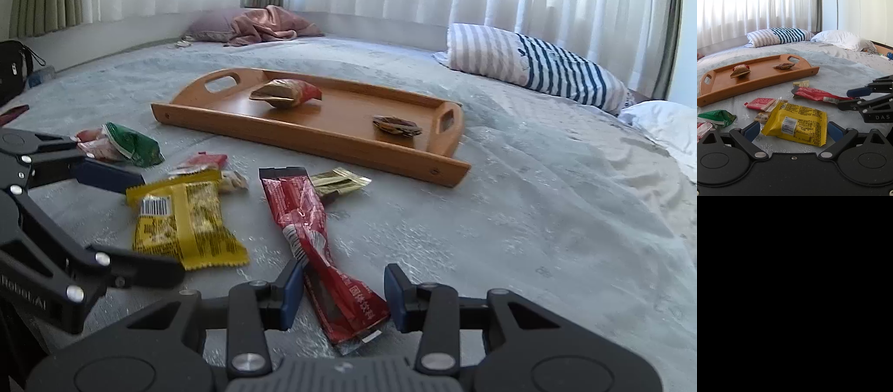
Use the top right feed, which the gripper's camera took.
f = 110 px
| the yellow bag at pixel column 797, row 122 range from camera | 15.3 cm. |
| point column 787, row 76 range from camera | 30.3 cm. |
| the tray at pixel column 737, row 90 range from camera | 24.6 cm. |
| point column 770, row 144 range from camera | 14.0 cm. |
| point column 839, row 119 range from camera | 18.0 cm. |
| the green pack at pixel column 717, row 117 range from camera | 14.0 cm. |
